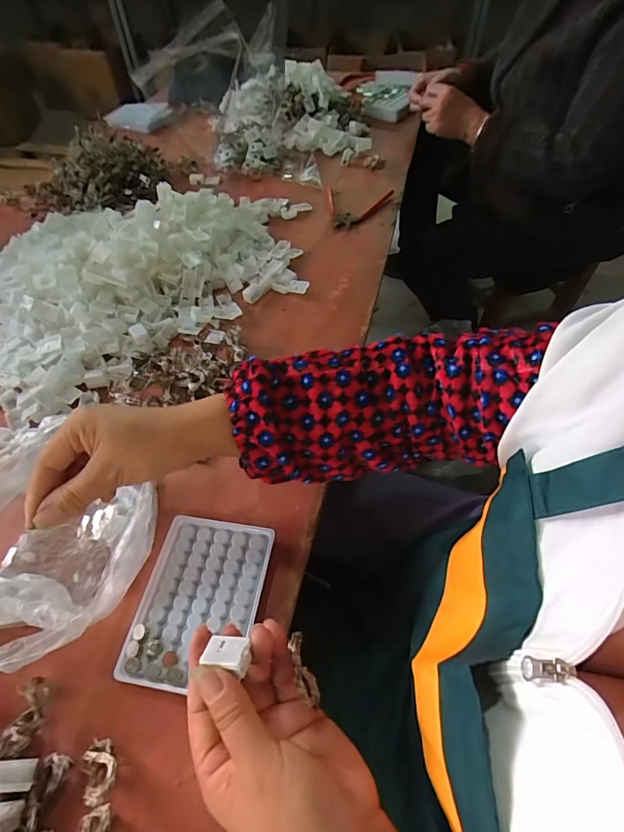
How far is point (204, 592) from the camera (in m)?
0.344
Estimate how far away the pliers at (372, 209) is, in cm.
74.1
